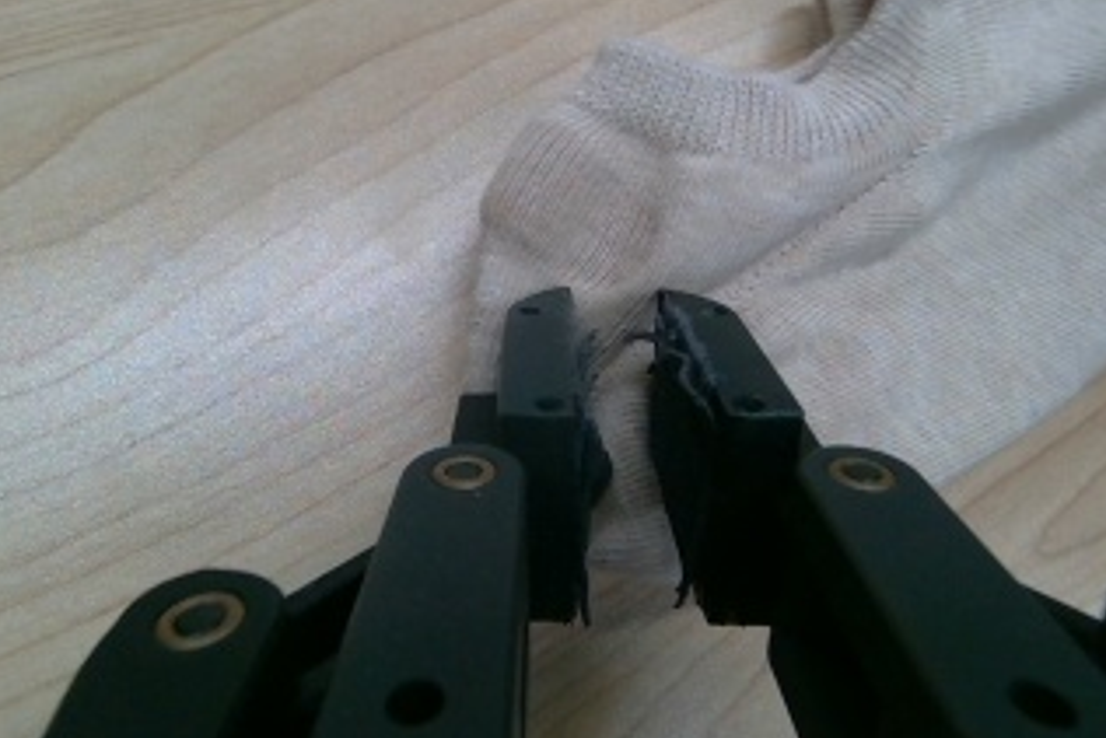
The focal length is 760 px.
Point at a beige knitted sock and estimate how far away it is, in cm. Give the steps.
Location: (957, 201)
Edge pixels: (813, 57), (980, 457)
Size in the image = √((980 − 813)² + (457 − 57)²) = 433 px
Actual size ≈ 6.0 cm
Depth = focal length × actual size ÷ size in the image = 760 × 6.0 ÷ 433 = 10.5 cm
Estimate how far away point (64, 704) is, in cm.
5.0
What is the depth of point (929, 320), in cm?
10.5
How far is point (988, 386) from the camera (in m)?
0.10
